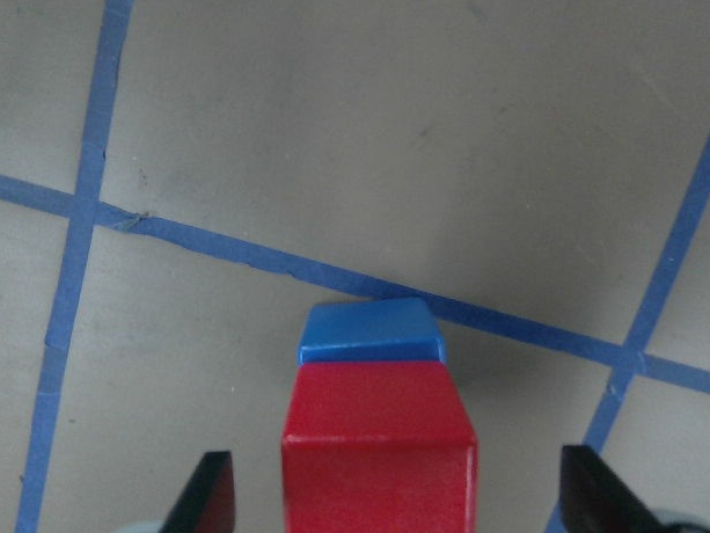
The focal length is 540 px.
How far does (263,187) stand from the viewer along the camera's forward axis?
21.6cm

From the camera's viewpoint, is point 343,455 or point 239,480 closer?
point 343,455

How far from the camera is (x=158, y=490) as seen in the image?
0.809 ft

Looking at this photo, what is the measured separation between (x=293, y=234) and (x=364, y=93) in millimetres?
63

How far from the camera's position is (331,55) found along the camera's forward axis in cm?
20.5

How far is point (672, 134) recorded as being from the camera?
0.694 ft

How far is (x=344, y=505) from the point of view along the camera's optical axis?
138mm

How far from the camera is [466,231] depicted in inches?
8.66

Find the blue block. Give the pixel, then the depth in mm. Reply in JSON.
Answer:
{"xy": [371, 334], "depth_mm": 187}

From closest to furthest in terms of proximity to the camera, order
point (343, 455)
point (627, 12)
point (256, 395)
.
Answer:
1. point (343, 455)
2. point (627, 12)
3. point (256, 395)

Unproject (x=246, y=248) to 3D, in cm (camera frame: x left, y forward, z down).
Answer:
(4.5, 22.2, -0.7)

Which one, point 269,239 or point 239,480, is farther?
point 239,480

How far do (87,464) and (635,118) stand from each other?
27.8 centimetres

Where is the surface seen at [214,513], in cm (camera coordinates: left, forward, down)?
(3.3, 12.8, 5.9)

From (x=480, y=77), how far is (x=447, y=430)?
5.39 inches

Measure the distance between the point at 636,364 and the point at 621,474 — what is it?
5.4 centimetres

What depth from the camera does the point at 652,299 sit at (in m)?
0.226

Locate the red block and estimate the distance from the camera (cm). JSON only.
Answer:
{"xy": [380, 451], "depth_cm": 13.5}

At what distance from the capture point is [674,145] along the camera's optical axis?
0.697 ft
